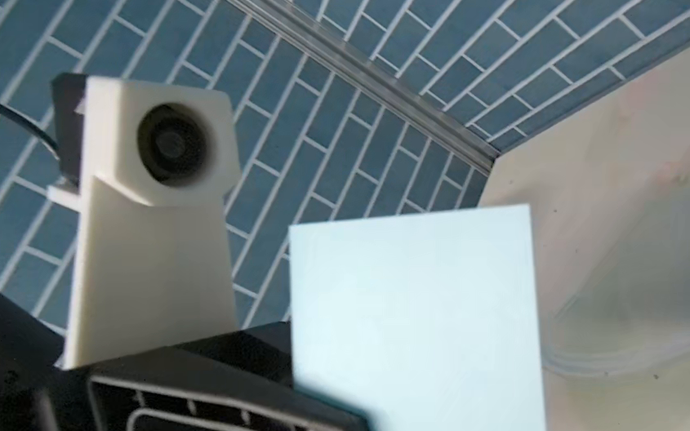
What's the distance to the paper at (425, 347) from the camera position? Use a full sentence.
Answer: The distance from the camera to the paper at (425, 347) is 4.5 inches.
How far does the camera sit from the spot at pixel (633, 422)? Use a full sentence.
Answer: The range from the camera to the spot at pixel (633, 422) is 12.4 inches.
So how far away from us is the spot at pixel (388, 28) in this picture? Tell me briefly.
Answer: The depth of the spot at pixel (388, 28) is 30.2 inches.
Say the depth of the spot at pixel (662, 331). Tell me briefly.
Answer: The depth of the spot at pixel (662, 331) is 12.9 inches.
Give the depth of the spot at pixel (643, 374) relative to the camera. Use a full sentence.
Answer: The camera depth at the spot at pixel (643, 374) is 12.8 inches.
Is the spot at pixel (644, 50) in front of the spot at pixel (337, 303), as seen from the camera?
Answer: No.
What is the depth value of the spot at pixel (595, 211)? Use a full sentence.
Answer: The photo places the spot at pixel (595, 211) at a depth of 18.9 inches.
